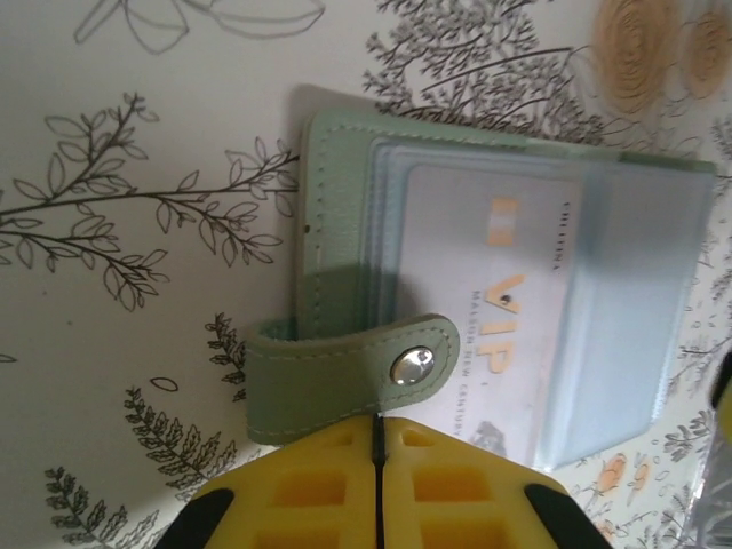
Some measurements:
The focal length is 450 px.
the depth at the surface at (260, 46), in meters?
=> 0.078 m.
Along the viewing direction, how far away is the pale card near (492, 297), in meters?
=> 0.111 m.
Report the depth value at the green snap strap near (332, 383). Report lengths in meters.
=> 0.086 m.
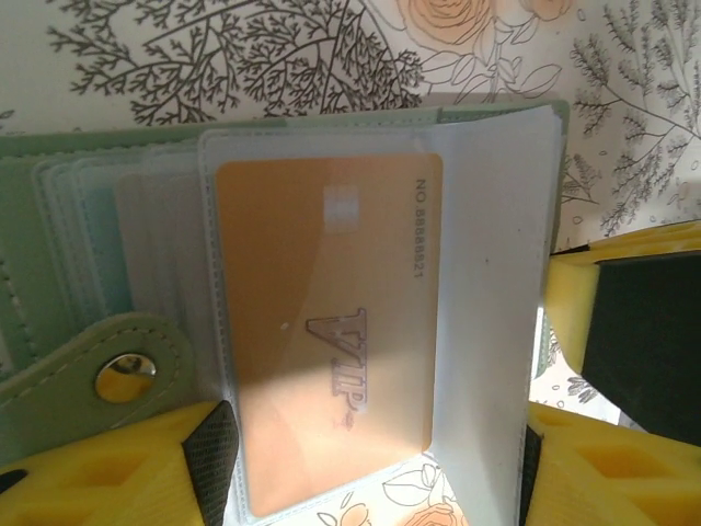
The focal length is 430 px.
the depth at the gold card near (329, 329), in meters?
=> 0.105 m.
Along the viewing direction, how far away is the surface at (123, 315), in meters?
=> 0.080 m.
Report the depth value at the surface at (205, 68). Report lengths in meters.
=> 0.085 m.
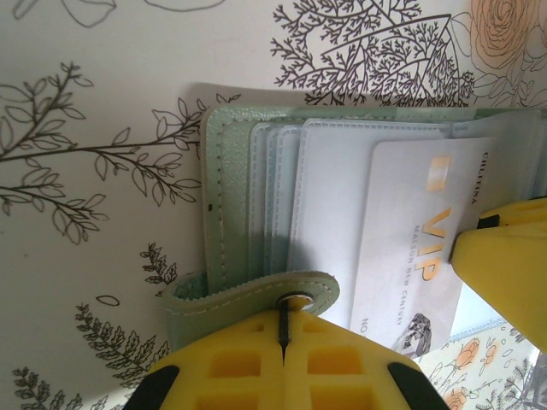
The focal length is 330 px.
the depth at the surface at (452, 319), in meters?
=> 0.139 m.
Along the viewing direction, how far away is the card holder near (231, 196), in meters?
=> 0.079 m.
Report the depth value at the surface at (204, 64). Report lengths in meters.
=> 0.073 m.
